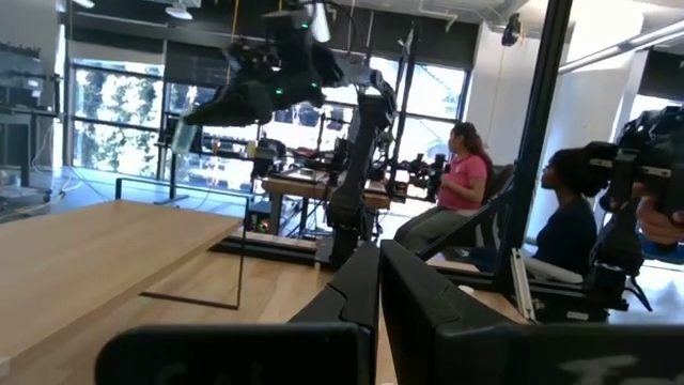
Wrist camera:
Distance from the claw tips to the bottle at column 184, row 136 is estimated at 17.4 in.
